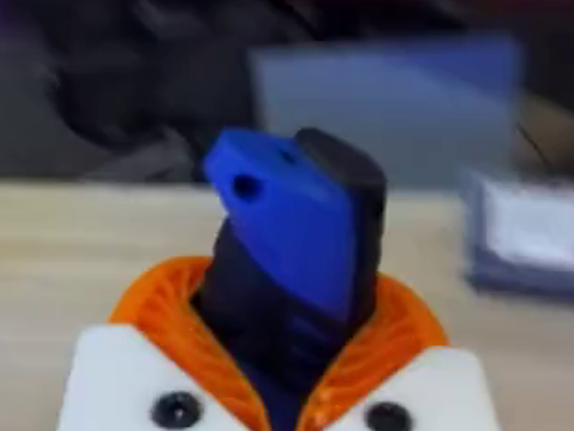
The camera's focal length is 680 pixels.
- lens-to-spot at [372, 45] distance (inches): 61.8
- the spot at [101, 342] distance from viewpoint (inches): 6.1
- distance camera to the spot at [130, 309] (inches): 6.6
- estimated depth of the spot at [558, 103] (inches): 97.8
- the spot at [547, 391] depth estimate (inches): 21.6
